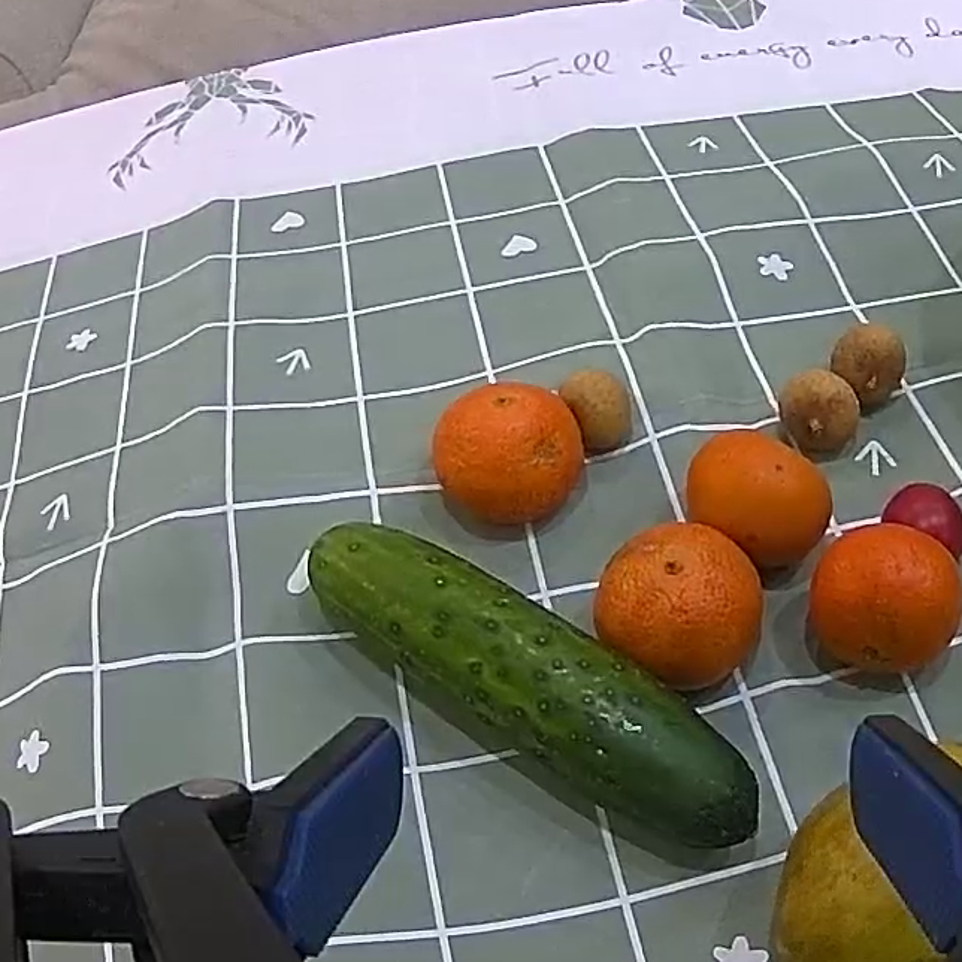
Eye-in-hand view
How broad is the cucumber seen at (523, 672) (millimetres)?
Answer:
35 mm.
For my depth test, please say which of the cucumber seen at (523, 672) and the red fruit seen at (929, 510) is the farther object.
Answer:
The red fruit.
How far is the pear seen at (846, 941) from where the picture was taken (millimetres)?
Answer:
224 mm.
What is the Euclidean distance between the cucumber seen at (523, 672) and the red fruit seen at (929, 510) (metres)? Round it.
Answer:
0.13 m.
